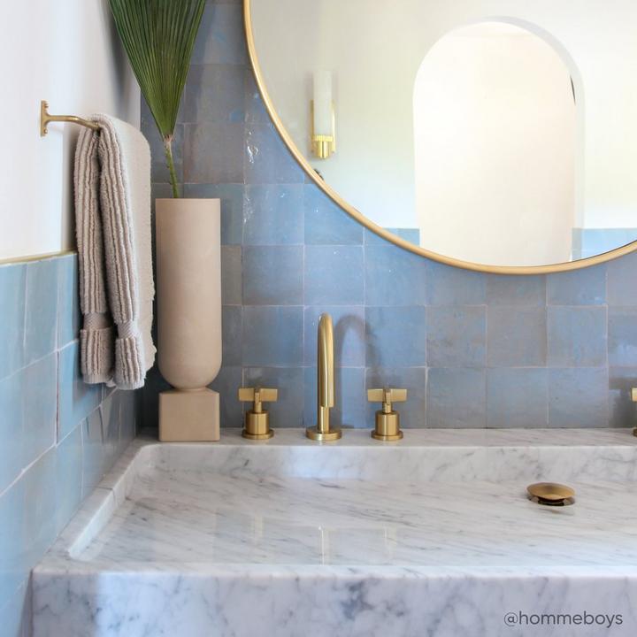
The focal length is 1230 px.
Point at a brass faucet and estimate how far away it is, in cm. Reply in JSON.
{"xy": [325, 384], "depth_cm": 195.4}
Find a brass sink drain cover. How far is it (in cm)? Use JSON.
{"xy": [551, 494], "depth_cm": 182.3}
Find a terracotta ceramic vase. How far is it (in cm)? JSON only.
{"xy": [188, 316], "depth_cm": 191.1}
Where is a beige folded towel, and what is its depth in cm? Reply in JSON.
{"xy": [115, 252], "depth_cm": 163.1}
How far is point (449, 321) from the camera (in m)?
2.034
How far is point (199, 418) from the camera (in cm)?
195.4
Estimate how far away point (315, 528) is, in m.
1.712
